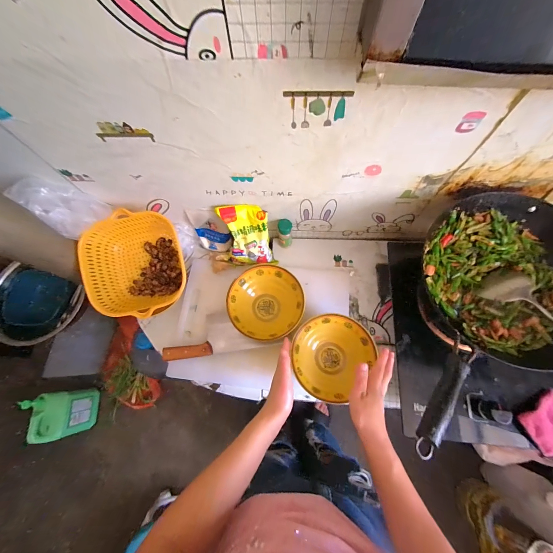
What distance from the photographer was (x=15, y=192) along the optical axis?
1.665 feet

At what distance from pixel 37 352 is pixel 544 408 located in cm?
150.8

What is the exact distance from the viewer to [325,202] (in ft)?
1.922

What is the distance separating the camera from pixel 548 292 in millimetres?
487

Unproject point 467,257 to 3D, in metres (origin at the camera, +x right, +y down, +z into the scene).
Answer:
(0.384, -0.039, 0.506)

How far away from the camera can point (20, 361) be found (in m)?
0.957

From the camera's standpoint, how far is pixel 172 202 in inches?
24.88

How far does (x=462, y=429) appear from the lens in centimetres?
112.4

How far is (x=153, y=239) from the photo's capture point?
692mm

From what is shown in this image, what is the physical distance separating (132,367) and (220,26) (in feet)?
4.260

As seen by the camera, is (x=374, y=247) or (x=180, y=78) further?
(x=374, y=247)

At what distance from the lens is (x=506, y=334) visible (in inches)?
18.27

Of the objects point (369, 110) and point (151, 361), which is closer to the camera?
point (369, 110)

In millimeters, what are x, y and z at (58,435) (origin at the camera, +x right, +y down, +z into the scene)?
(-920, 670, 1073)

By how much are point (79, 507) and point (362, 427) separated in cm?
146.1

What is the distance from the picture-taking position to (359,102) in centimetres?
35.2

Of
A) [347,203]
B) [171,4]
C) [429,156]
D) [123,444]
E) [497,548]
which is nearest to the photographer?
[171,4]

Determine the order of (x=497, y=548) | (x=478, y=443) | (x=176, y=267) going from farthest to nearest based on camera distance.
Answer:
(x=478, y=443) → (x=497, y=548) → (x=176, y=267)

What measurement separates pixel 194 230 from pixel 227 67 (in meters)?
0.455

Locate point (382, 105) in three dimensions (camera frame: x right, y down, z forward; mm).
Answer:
(152, -246, 357)

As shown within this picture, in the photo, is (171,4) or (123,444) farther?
(123,444)

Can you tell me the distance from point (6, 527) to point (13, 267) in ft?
3.613

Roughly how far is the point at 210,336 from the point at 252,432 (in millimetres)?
331
